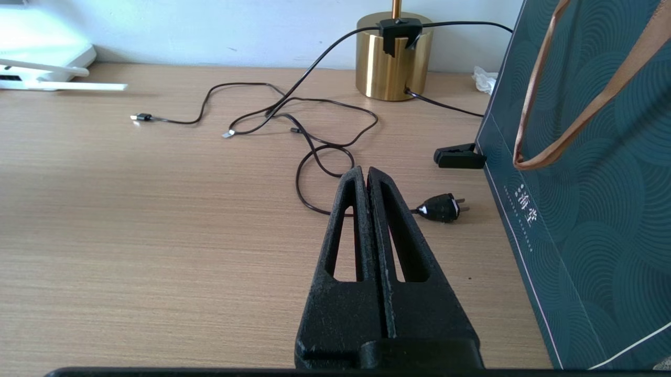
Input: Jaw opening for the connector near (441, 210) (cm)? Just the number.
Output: 3.1
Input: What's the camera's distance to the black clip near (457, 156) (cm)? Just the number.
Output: 43.8
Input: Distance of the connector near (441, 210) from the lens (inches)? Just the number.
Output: 14.6
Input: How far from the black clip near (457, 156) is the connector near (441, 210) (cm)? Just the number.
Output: 10.4
